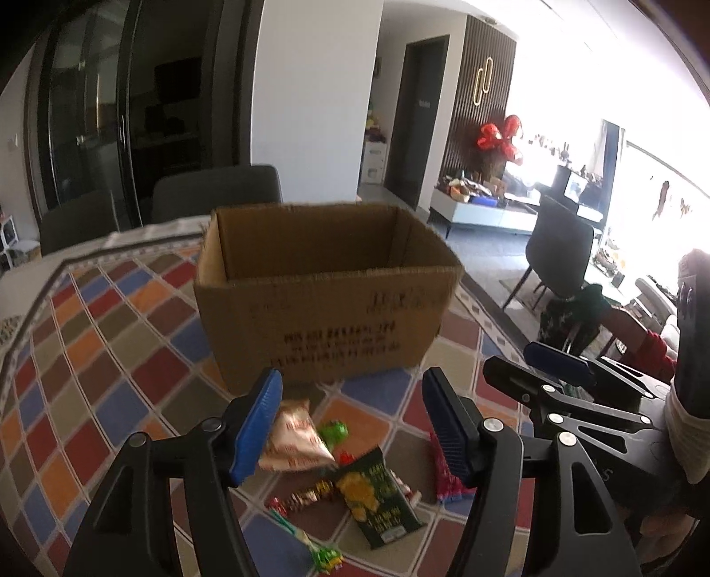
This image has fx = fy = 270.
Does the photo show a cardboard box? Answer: yes
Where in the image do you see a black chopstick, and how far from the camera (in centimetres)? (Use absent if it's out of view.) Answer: absent
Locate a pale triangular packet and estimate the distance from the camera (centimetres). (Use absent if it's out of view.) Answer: (295, 444), 20.6 cm
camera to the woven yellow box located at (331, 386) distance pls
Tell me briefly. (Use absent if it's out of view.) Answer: absent
